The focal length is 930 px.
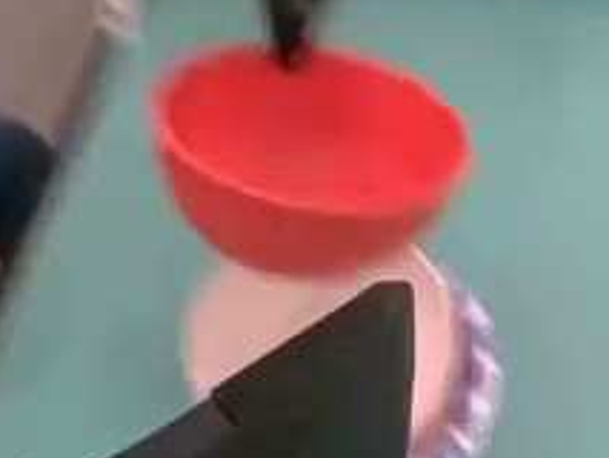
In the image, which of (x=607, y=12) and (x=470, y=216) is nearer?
(x=470, y=216)

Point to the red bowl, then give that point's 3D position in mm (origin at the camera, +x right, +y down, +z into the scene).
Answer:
(310,158), at (5, -36, 481)

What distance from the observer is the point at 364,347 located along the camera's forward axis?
88 millimetres

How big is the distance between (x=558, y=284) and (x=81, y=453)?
0.329 m

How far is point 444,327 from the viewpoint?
1.909ft

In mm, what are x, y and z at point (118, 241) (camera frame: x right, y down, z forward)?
(-129, 8, 721)

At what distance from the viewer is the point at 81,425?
638 mm

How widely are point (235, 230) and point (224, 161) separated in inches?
2.16

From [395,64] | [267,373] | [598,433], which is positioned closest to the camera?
[267,373]

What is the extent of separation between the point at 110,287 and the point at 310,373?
62.9cm

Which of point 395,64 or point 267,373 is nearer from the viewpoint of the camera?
point 267,373

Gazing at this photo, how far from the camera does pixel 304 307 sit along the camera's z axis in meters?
0.568

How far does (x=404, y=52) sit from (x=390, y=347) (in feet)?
2.393

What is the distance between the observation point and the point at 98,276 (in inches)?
27.81

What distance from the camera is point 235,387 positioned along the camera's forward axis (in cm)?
8.1

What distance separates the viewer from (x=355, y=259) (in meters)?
0.418

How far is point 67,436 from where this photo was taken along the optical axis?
0.634m

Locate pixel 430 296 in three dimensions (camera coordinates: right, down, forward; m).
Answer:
(0.081, 0.043, 0.595)
